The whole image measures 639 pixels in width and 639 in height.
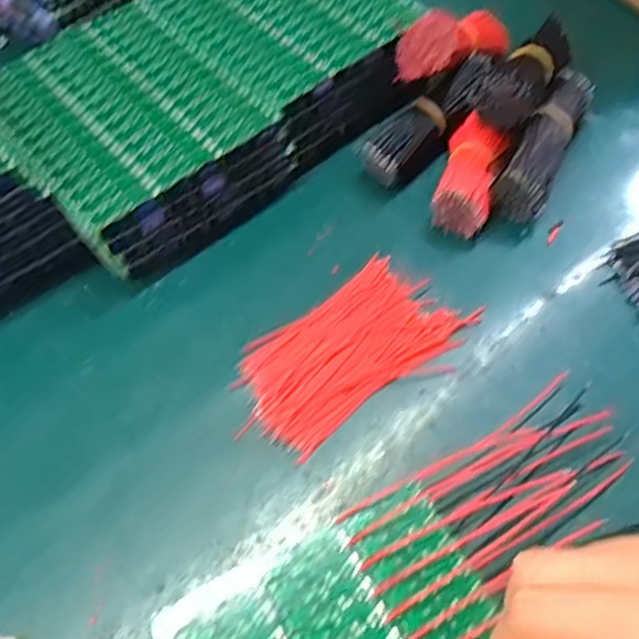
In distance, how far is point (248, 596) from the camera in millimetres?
278

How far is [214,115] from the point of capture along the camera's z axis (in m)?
0.38

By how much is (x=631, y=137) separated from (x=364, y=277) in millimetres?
195

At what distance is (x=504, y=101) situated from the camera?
0.37m

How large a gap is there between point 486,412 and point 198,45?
27.3cm

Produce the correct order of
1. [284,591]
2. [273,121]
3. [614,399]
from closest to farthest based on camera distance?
[284,591]
[614,399]
[273,121]

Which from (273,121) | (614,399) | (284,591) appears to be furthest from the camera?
(273,121)

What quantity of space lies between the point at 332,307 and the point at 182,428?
0.326 ft

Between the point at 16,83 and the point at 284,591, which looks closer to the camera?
the point at 284,591

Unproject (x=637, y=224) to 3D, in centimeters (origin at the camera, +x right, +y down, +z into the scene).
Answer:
(17.8, -5.4, 38.2)

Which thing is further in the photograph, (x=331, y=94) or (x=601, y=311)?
(x=331, y=94)

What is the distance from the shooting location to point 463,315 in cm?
35.8

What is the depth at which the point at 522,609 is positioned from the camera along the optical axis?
0.22m

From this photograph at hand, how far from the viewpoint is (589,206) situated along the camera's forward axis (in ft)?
1.28

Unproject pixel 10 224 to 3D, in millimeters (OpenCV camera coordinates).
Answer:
(-159, -49, 342)

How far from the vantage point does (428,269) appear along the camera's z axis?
371mm

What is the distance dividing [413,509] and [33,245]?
0.804 feet

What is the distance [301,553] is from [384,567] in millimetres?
35

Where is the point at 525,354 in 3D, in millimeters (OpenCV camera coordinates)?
(105, 18, 347)

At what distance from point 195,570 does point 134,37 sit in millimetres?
312

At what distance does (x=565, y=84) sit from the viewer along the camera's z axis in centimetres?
40.4

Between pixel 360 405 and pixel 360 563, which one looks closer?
pixel 360 563

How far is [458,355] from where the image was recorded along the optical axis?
348mm
